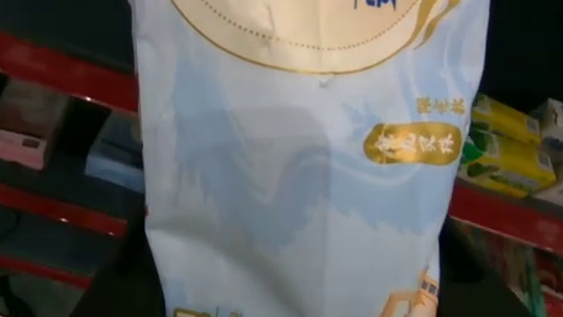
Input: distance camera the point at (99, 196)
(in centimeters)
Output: about 72.0cm
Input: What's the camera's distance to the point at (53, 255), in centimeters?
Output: about 102.6cm
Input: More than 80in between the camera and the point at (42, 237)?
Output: no
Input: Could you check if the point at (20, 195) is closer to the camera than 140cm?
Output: yes
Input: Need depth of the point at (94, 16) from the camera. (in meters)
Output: about 0.404m
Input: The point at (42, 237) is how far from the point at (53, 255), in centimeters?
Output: about 5.9cm
